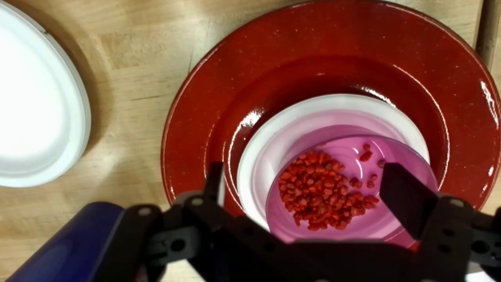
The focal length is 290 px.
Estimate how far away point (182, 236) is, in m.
0.11
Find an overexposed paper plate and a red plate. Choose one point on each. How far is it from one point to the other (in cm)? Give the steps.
Overexposed paper plate: at (27, 97), depth ≈ 22.7 cm
Red plate: at (332, 31), depth ≈ 19.1 cm
Difference in the image plane ≈ 23.4 cm
Depth difference = 22.7 - 19.1 = 3.6 cm
Distance = √(difference in the image plane² + depth difference²) = √(23.4² + 3.6²) = 23.7 cm
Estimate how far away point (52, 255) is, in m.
0.21
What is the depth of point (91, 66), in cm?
22.2
